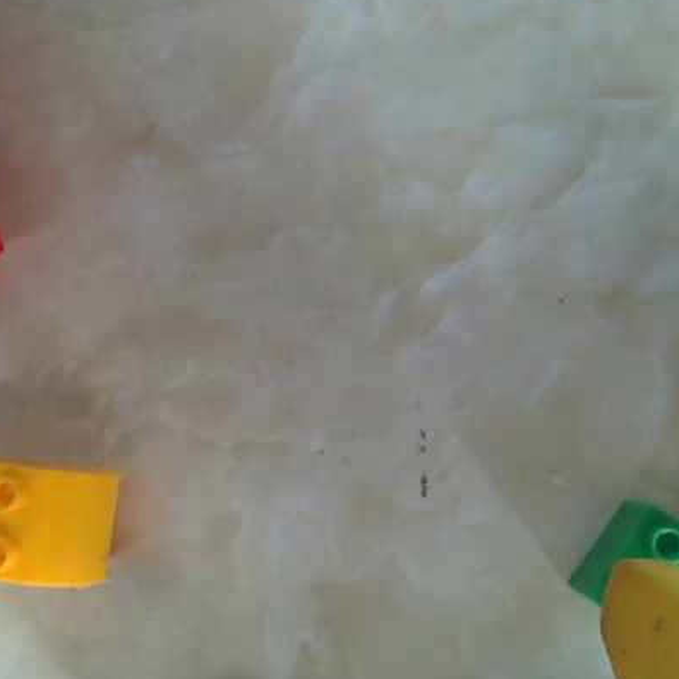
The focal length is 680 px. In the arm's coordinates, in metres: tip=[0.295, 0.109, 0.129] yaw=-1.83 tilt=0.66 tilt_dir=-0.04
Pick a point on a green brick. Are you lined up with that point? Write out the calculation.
Green brick: pixel (647, 542)
Where the gripper would land, going straight down: (332, 524)
Offset right in the image ≈ 0.085 m
Offset up in the image ≈ -0.002 m
Image right, in the arm's axes = (cos(yaw), sin(yaw)) = (cos(-1.83), sin(-1.83)) = (-0.256, -0.967)
Image up, in the arm's axes = (-sin(yaw), cos(yaw)) = (0.967, -0.256)
Move = offset right · image right + offset up · image up = 0.085 · (-0.256, -0.967) + (-0.002) · (0.967, -0.256) = (-0.024, -0.082) m
Goal = tip + move = (0.295, 0.109) + (-0.024, -0.082) = (0.271, 0.027) m
Length of the move = √((-0.024)² + (-0.082)²) = 0.085 m
Lined up (within 0.02 m)? 0.085 ≥ 0.02, so no
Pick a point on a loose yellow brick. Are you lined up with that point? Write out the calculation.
Loose yellow brick: pixel (12, 518)
Where the gripper would land, going straight down: (332, 524)
Offset right in the image ≈ -0.085 m
Offset up in the image ≈ 0.003 m
Image right, in the arm's axes = (cos(yaw), sin(yaw)) = (cos(-1.83), sin(-1.83)) = (-0.256, -0.967)
Image up, in the arm's axes = (-sin(yaw), cos(yaw)) = (0.967, -0.256)
Move = offset right · image right + offset up · image up = -0.085 · (-0.256, -0.967) + 0.003 · (0.967, -0.256) = (0.025, 0.081) m
Goal = tip + move = (0.295, 0.109) + (0.025, 0.081) = (0.320, 0.190) m
Length of the move = √(0.025² + 0.081²) = 0.085 m
Lined up (within 0.02 m)? 0.085 ≥ 0.02, so no
